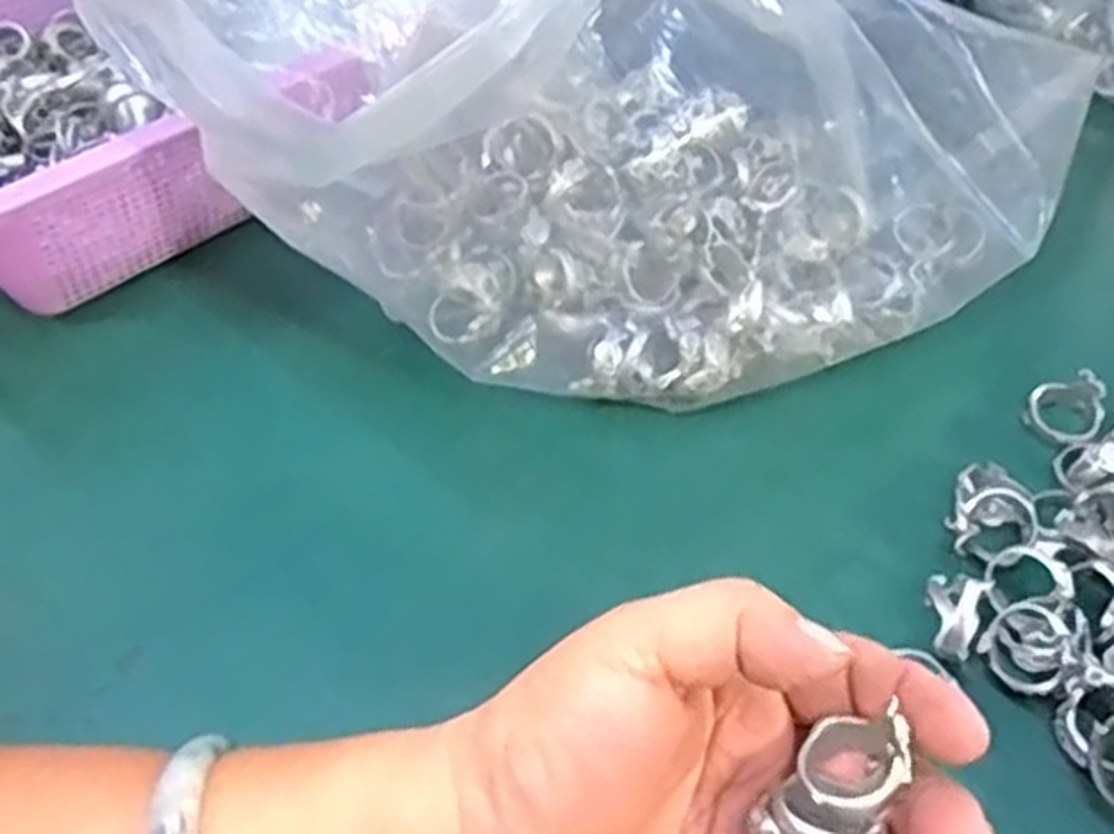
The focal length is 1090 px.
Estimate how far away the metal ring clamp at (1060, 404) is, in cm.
40.0
